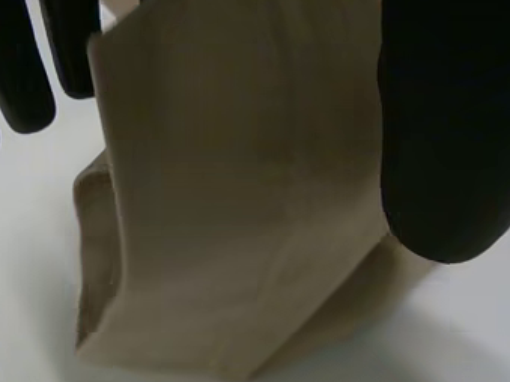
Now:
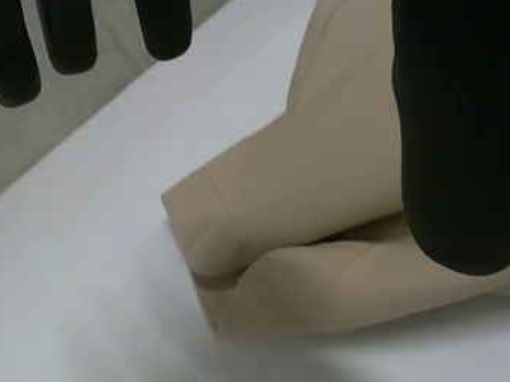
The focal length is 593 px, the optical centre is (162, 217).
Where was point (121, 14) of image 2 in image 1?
out of view
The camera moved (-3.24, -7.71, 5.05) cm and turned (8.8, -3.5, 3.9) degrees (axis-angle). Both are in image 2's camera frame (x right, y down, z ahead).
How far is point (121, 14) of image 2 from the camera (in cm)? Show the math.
Match in image 1: out of view, so can't triangulate
Estimated depth: about 63.4 cm
